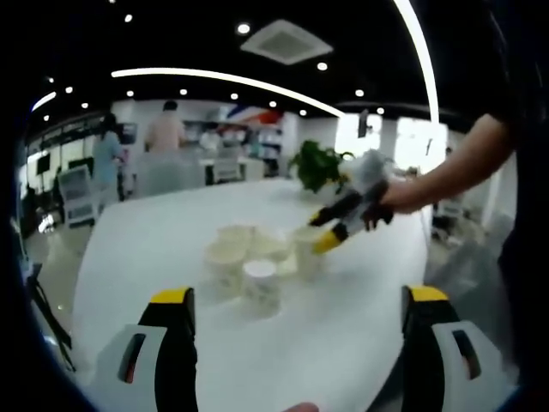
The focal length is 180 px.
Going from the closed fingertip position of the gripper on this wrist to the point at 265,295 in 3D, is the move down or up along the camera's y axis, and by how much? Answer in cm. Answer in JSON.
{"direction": "down", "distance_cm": 7.7}

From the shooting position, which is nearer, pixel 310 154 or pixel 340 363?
pixel 340 363

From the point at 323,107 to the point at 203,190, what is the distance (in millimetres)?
5218

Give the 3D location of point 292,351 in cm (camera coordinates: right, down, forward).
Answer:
(0.0, 19.8, 20.2)

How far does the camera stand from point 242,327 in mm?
234

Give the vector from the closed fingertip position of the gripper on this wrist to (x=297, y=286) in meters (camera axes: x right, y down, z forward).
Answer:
(0.011, 0.100, 0.219)

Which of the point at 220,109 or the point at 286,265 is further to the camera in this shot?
the point at 220,109

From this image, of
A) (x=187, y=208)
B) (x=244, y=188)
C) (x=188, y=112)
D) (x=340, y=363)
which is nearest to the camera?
(x=340, y=363)

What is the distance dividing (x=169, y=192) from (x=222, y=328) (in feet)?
3.168

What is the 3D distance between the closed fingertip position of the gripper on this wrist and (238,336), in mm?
183

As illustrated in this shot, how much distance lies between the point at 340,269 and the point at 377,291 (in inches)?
4.09

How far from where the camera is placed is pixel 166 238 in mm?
450

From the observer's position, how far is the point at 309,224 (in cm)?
37.7

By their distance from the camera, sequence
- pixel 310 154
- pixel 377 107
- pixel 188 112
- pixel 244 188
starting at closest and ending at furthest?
pixel 310 154 → pixel 244 188 → pixel 188 112 → pixel 377 107

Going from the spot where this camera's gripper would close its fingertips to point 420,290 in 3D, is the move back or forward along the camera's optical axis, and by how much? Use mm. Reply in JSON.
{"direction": "back", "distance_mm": 43}

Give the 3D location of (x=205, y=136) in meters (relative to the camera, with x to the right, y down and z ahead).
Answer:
(-2.194, -1.874, 3.937)

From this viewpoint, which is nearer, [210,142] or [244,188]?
[244,188]

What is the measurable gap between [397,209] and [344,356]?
0.821ft

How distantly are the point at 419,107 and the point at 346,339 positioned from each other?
5101mm

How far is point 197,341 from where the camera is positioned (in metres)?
0.190

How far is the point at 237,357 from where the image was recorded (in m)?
0.181

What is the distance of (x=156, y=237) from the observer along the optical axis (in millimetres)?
440

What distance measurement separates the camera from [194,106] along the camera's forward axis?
3.977m

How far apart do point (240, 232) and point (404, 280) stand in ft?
1.306

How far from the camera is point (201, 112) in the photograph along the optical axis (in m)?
4.185

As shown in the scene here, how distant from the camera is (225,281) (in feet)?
0.910

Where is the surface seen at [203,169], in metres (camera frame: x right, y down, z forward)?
(-1.438, -0.666, 2.649)
